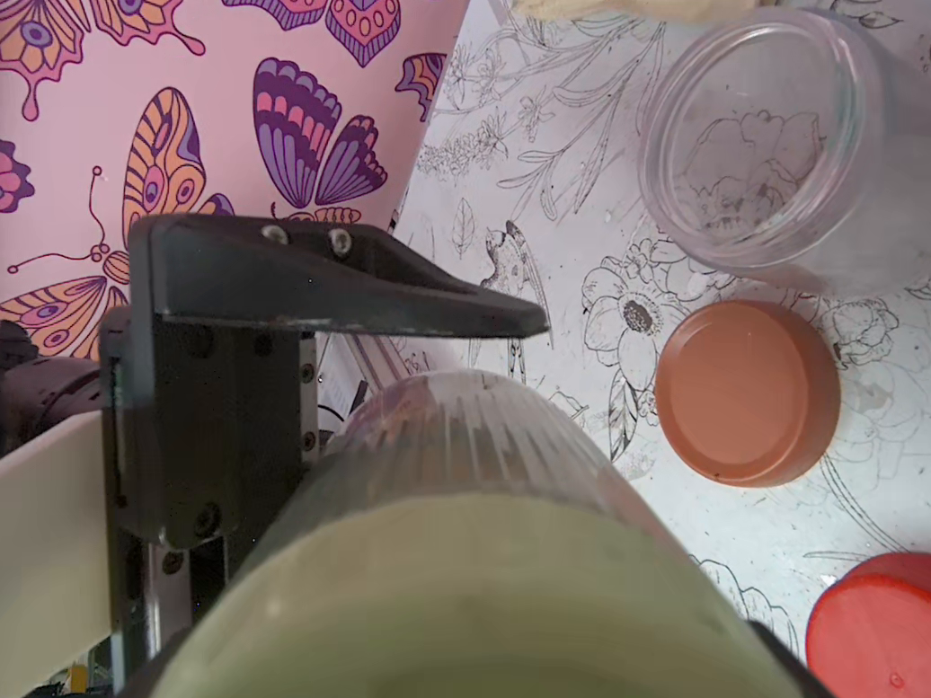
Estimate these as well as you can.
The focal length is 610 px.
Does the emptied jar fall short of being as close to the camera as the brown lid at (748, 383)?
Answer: No.
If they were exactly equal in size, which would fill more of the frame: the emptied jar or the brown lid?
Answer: The emptied jar.
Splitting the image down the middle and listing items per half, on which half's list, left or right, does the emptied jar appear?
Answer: Right.
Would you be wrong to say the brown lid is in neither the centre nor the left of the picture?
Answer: No.
